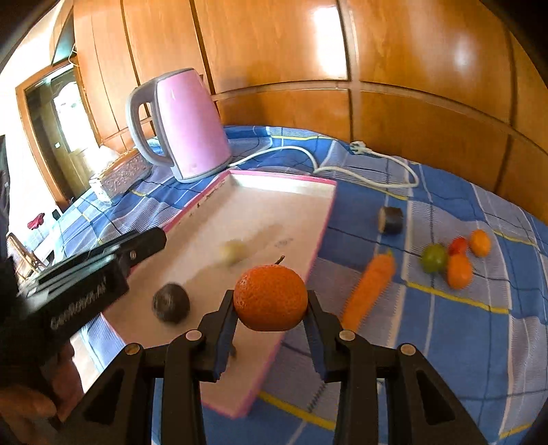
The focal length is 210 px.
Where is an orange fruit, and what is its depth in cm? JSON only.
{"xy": [271, 297], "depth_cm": 9.3}
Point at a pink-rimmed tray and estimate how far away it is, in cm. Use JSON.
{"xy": [278, 214], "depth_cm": 28.7}
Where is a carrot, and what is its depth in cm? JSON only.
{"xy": [377, 275], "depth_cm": 17.2}
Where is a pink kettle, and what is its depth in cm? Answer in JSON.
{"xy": [192, 141], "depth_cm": 36.2}
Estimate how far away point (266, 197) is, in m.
0.32
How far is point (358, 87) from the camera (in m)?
0.32
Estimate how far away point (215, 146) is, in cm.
39.2
